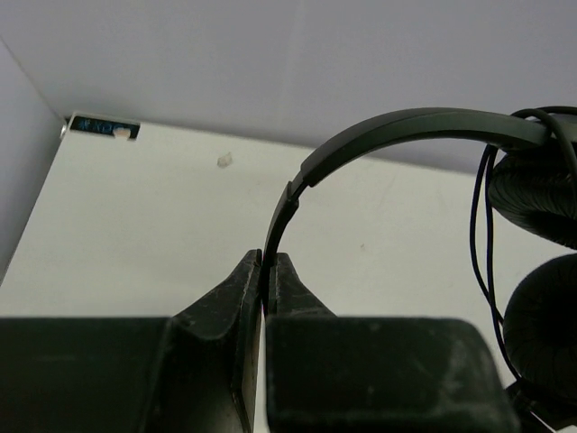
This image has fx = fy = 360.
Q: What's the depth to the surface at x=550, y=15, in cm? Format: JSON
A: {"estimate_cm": 37.3}
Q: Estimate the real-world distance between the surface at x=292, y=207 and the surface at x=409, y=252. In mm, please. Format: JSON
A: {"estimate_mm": 491}
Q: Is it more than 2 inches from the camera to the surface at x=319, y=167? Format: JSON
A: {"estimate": true}
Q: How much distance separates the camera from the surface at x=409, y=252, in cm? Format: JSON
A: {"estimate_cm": 56.5}
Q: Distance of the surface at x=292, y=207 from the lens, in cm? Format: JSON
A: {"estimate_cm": 12.1}
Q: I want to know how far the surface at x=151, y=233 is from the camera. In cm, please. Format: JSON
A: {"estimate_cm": 52.8}
